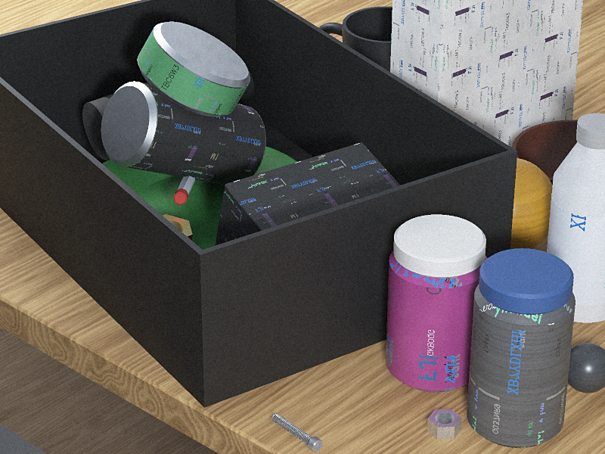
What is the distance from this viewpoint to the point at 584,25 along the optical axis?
1.740 metres

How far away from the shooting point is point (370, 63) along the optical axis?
1.380 metres

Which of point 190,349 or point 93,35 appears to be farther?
point 93,35

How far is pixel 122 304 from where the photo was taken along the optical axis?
1264mm

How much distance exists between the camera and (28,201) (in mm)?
1367

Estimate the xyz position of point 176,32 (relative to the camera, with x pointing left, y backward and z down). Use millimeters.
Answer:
(97, -1375, -151)

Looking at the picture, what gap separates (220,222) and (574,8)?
0.380m

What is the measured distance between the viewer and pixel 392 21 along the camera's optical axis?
56.06 inches

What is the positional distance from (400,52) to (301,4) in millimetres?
369

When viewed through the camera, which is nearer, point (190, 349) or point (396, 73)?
point (190, 349)

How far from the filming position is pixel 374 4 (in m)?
1.782

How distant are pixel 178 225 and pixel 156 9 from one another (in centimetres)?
24.4

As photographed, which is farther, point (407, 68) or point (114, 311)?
point (407, 68)

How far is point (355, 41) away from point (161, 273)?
388 mm

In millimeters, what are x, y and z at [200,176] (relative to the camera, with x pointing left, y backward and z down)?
(80, -1400, -40)

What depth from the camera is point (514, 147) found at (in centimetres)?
145.2

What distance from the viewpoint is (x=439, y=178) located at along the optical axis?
1225 millimetres
